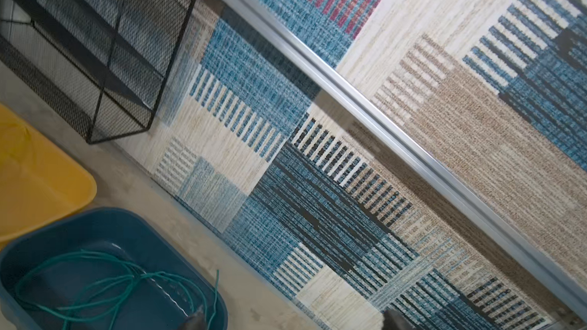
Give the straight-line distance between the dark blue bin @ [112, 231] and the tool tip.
The gap is 40.2 cm.
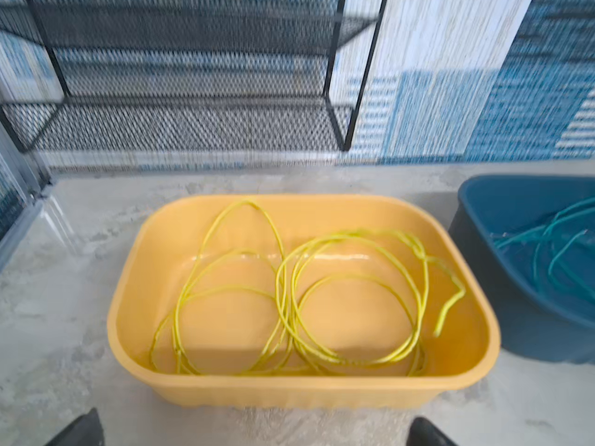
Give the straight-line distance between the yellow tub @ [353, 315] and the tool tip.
The gap is 19.8 cm.
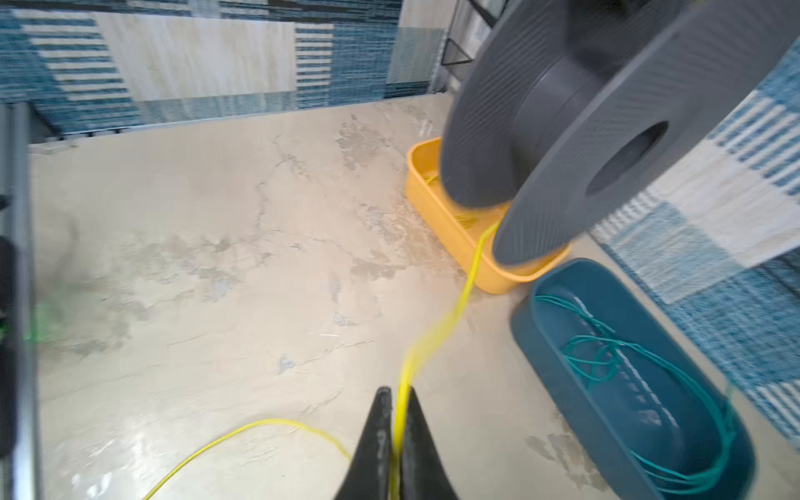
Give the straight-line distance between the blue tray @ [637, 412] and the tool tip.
The gap is 41.3 cm.
